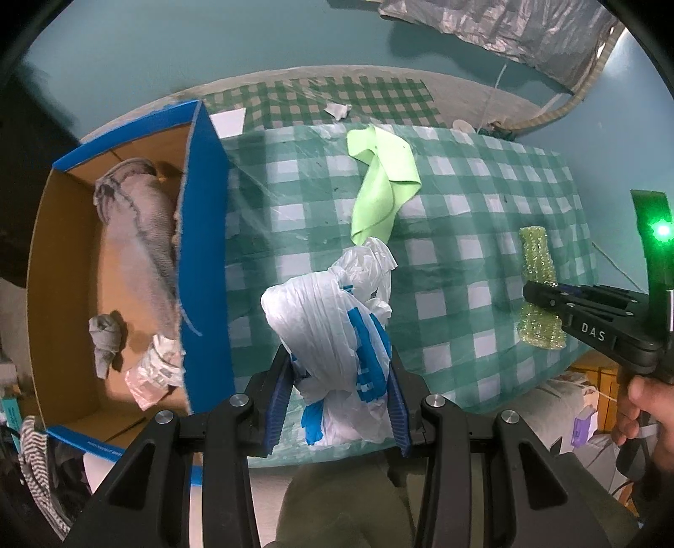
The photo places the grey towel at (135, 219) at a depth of 135 mm.
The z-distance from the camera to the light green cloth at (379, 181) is 239 mm.
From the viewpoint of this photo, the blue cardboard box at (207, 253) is 197 mm away.
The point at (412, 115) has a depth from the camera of 705 mm.
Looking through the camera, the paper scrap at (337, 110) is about 666 mm away.
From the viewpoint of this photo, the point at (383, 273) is 122 mm away.
